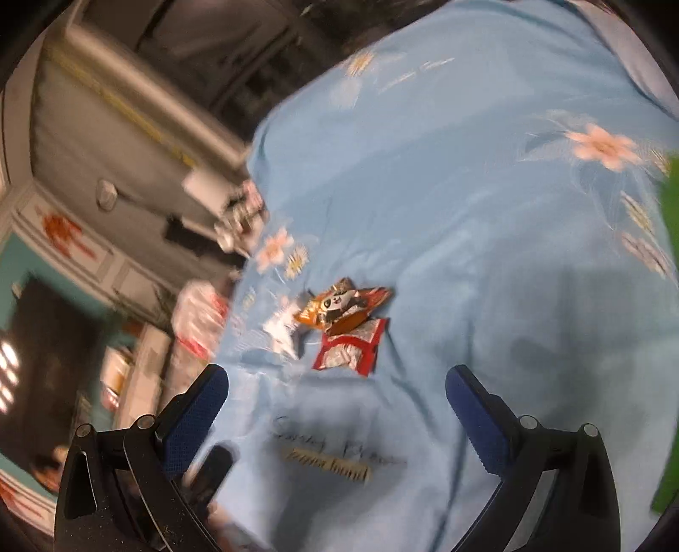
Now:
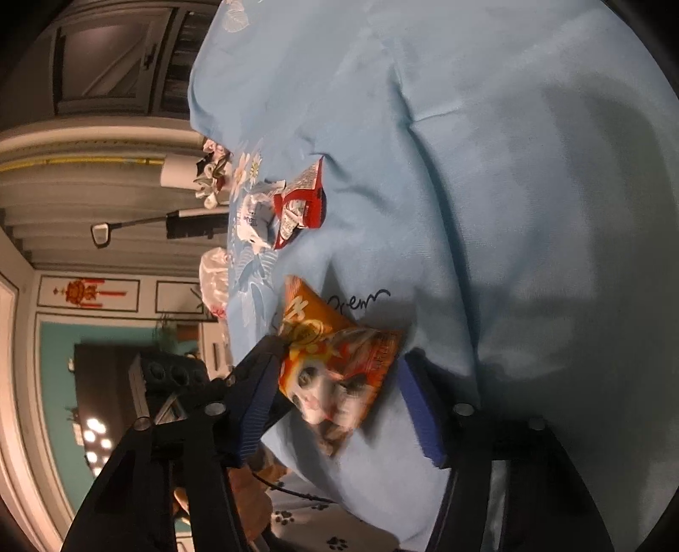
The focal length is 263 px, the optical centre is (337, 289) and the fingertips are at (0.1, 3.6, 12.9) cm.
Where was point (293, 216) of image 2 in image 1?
[345, 357]
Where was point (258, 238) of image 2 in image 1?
[288, 345]
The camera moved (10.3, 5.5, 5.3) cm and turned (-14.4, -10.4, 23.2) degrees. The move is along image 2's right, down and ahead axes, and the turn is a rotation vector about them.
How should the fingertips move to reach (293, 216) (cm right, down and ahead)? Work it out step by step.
Same point in image 1: (345, 357)
Lens distortion: small
Corrected for the turn = (345, 357) rotated by (14.4, 10.4, -23.2) degrees = (405, 274)
Shift in x = 405 − 293 = 112 px
Pixels from centre = 405 − 337 = 68 px
Depth = (focal length × move right − pixels from centre × move ahead) ÷ shift = (263 × 10.3 − 68 × 5.3) ÷ 112 = (2708.9 − 360.4) ÷ 112 = 2348.5 ÷ 112 = 21.0 cm
Right of the camera ≈ -3.7 cm
Down from the camera ≈ -6.1 cm
Offset = (right, down, depth) − fingertips = (-3.7, -6.1, 21.0) − (0.1, 3.6, 12.9) = (-3.8, -9.7, 8.1) cm
Between the fingers? no
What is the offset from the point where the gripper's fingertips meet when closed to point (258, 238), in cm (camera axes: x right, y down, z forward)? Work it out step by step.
Same point in image 1: (288, 345)
Lens distortion: small
Corrected for the turn = (288, 345) rotated by (14.4, 10.4, -23.2) degrees = (348, 284)
Shift in x = 348 − 258 = 90 px
Pixels from centre = 348 − 337 = 11 px
Depth = (focal length × move right − pixels from centre × move ahead) ÷ shift = (263 × 10.3 − 11 × 5.3) ÷ 90 = (2708.9 − 58.3) ÷ 90 = 2650.6 ÷ 90 = 29.5 cm
Right of the camera ≈ -9.3 cm
Down from the camera ≈ -6.0 cm
Offset = (right, down, depth) − fingertips = (-9.3, -6.0, 29.5) − (0.1, 3.6, 12.9) = (-9.4, -9.6, 16.6) cm
Between the fingers? no
